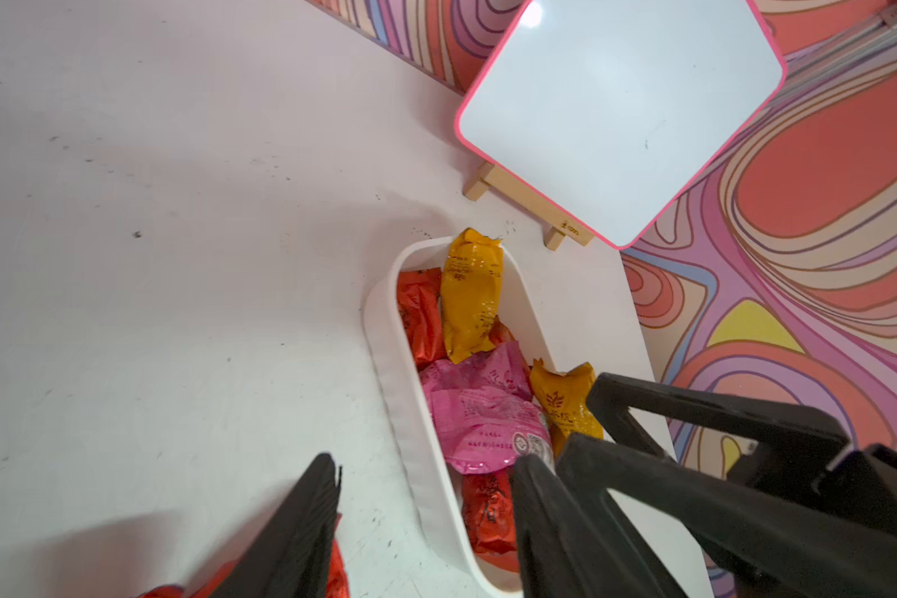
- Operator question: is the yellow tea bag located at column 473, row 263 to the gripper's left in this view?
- No.
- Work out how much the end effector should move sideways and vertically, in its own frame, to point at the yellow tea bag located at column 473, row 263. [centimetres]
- 4.3 centimetres to the right, 6.0 centimetres down.
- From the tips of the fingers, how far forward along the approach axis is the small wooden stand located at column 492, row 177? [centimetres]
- 35.6 centimetres.
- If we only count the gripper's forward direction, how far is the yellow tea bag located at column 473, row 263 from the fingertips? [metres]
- 0.227 metres.
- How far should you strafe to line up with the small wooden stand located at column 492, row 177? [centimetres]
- 7.6 centimetres to the right.
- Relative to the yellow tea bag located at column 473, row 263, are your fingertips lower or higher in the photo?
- Lower.
